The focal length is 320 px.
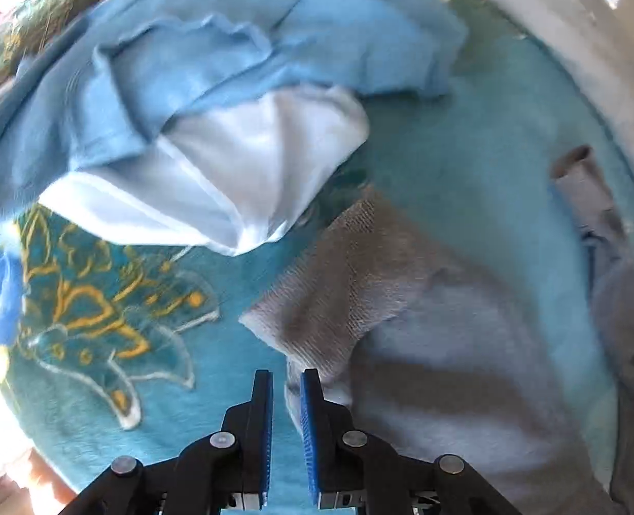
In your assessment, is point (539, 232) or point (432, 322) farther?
point (539, 232)

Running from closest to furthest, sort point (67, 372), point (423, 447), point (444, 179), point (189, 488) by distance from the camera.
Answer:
1. point (189, 488)
2. point (67, 372)
3. point (423, 447)
4. point (444, 179)

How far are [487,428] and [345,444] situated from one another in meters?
0.170

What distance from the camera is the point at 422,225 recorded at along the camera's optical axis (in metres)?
0.187

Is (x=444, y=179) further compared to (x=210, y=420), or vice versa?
(x=444, y=179)

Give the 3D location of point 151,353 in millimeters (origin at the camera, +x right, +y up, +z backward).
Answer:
(-87, -49, -143)

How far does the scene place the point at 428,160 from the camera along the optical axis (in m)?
0.199

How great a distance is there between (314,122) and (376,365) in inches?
5.53

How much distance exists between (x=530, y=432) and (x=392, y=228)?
0.198 metres

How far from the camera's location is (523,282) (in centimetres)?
19.9

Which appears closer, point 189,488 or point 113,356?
point 189,488

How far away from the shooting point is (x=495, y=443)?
17.1 centimetres

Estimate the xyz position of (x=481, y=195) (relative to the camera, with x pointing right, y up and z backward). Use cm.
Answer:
(12.0, 4.7, -20.3)

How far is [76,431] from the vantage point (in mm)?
123

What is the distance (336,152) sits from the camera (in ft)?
0.543

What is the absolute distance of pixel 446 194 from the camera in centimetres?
19.7

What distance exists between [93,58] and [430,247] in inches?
8.30

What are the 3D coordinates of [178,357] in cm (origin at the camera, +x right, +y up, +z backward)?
(-7.1, -5.1, -14.6)

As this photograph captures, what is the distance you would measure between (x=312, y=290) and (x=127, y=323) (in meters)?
0.100

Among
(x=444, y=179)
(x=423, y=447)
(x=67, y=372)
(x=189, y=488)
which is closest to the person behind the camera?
(x=189, y=488)

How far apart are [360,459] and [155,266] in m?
0.138

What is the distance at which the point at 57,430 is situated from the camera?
0.120 metres

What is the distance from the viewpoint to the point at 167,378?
0.468 ft
